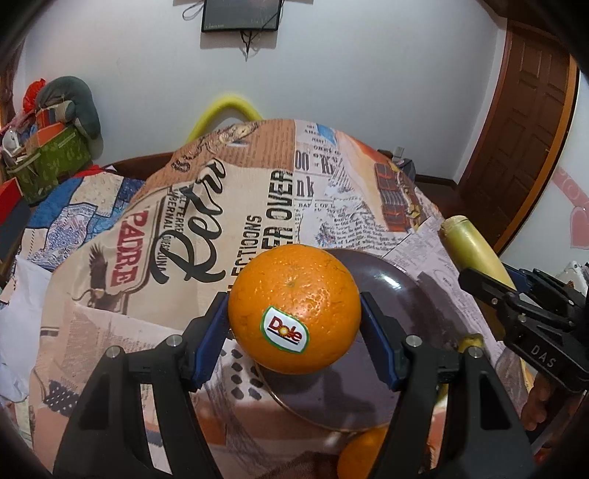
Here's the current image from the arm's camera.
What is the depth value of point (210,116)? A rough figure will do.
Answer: 109 cm.
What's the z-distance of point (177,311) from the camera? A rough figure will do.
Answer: 19 cm.
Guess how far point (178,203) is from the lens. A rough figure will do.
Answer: 30 cm.
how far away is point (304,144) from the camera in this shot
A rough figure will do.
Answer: 48 cm.
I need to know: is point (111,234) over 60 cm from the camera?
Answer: No.
